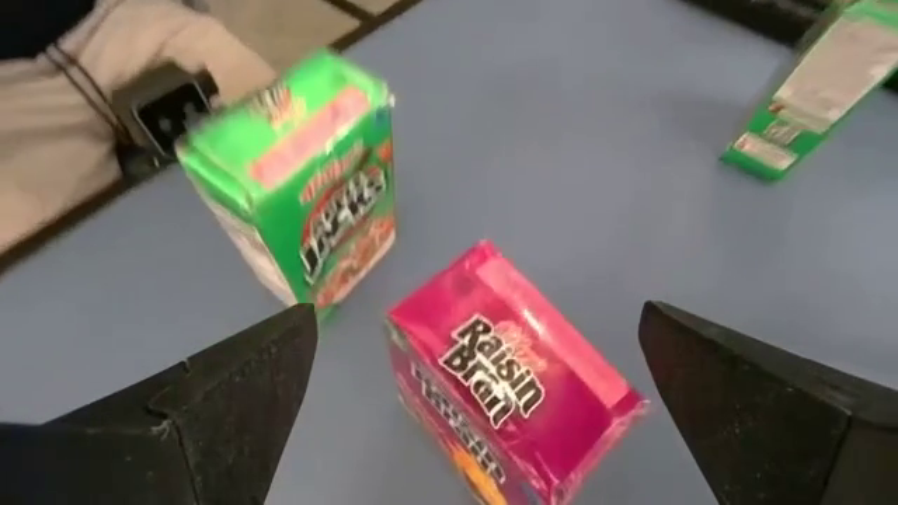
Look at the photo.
(1) In a 1x2 grid whose cells are indexed by increasing x, which cell contains the green cereal box at 288,159, column 0 or column 1?
1) column 0
2) column 1
Solution: 1) column 0
(2) Which side should I shove the green cereal box at 288,159 from, left or right, so it slides out of the frame across the more distant side edge?
1) right
2) left
Solution: 2) left
